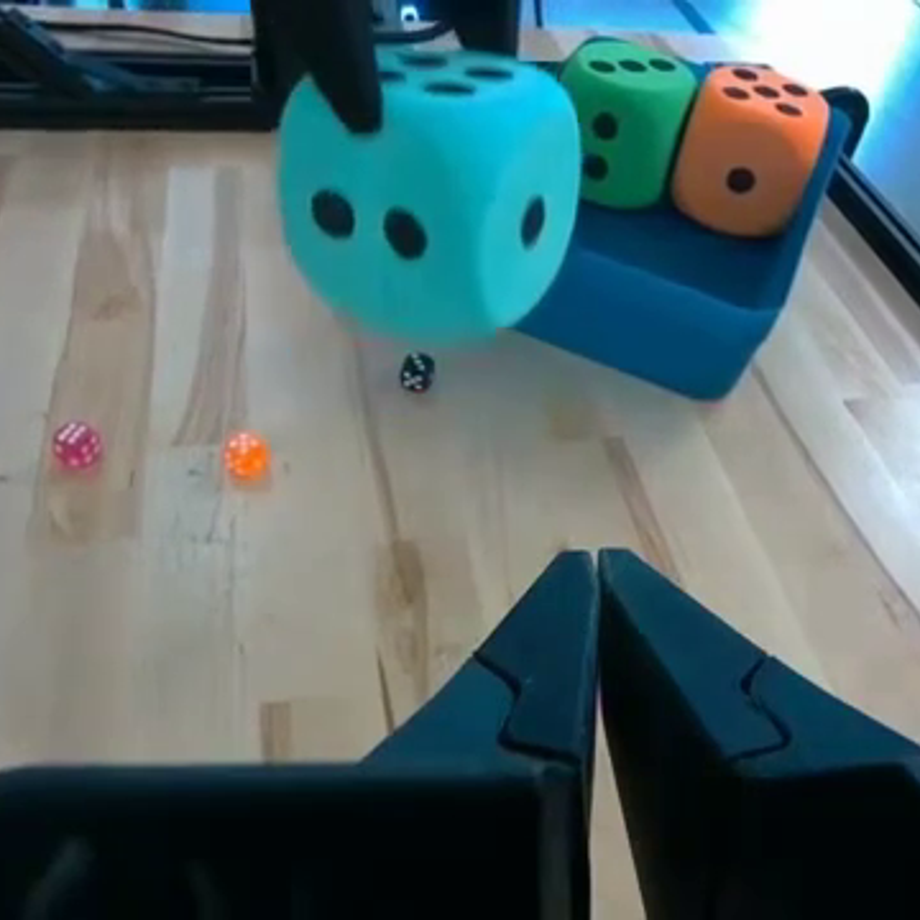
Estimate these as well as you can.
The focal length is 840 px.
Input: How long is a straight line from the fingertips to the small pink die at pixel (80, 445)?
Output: 32 centimeters
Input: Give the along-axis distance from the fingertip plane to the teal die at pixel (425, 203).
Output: 17 centimeters
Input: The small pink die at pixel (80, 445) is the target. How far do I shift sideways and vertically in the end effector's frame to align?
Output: Left: 20 centimeters; down: 6 centimeters
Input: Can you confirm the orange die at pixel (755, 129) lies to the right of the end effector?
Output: Yes
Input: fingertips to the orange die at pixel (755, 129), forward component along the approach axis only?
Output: 43 centimeters
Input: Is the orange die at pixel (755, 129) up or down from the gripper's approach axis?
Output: Up
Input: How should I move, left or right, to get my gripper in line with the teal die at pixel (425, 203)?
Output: Left
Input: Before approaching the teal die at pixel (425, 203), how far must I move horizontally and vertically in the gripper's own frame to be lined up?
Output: Left: 4 centimeters; up: 4 centimeters
